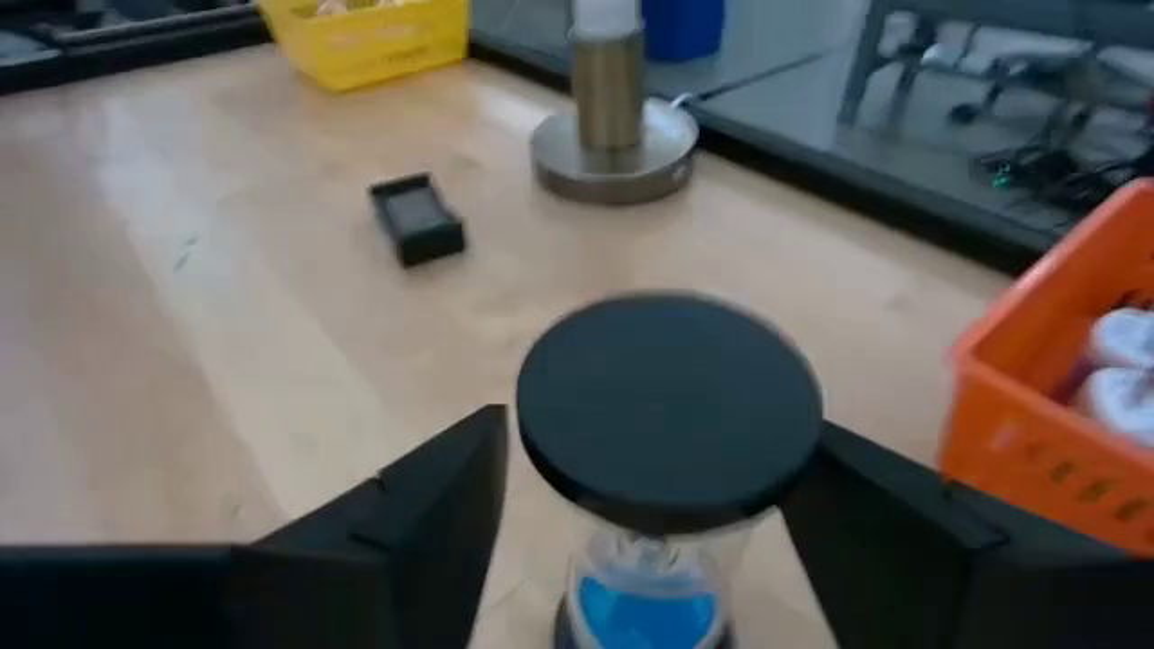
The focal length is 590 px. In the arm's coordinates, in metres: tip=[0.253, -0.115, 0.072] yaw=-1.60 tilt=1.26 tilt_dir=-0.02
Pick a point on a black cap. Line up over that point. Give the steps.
Black cap: at (666, 406)
Spot straight below the gripper: (636, 426)
Error right in the image: about 0.003 m
Error up in the image: about -0.016 m, ignoring height (the point only appears above the landing spot because of the viewpoint)
Image right, in the arm's axes = (cos(yaw), sin(yaw)) = (cos(-1.60), sin(-1.60)) = (-0.029, -1.000)
Image up, in the arm's axes = (-sin(yaw), cos(yaw)) = (1.000, -0.029)
Move = error right * image right + error up * image up = 0.003 * (-0.029, -1.000) + (-0.016) * (1.000, -0.029) = (-0.016, -0.003) m
Target = tip + move = (0.253, -0.115) + (-0.016, -0.003) = (0.237, -0.118) m
Length of the move = sqrt((-0.016)^2 + (-0.003)^2) = 0.016 m
Lined up before the move (within 0.02 m)? 0.016 < 0.02, so yes
